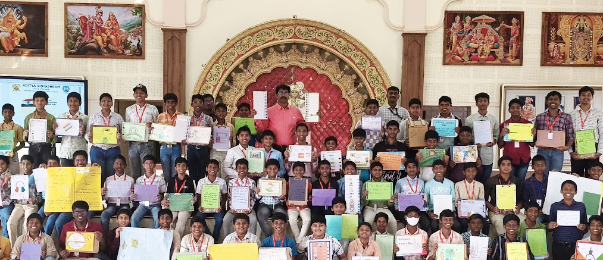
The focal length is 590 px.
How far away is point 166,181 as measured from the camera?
7795 mm

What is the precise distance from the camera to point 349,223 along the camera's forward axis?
723 cm

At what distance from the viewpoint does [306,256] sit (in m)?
6.94

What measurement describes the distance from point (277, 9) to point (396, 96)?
4870 mm

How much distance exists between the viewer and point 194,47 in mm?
12481

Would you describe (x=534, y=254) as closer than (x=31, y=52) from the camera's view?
Yes

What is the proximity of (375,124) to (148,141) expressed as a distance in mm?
3211

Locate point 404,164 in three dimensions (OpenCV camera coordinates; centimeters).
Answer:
(139, 47, 801)

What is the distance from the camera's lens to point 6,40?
39.7 ft

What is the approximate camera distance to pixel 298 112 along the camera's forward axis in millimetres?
8864

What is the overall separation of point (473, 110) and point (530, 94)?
4.03ft

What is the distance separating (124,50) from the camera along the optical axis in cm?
1236

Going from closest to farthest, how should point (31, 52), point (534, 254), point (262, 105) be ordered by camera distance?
point (534, 254) < point (262, 105) < point (31, 52)

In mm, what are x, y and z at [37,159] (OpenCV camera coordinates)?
(-3649, 404, 7953)

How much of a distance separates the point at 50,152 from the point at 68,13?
5303 millimetres

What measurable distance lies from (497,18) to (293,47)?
14.7 ft

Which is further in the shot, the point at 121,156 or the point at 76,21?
the point at 76,21

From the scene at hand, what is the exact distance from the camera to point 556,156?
8.37m

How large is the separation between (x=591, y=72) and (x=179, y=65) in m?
8.92

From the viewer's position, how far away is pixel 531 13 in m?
12.9

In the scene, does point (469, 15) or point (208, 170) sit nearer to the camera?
point (208, 170)

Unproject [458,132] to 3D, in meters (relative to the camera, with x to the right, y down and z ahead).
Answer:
(2.21, 0.04, 8.43)

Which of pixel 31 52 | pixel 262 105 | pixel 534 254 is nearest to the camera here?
pixel 534 254
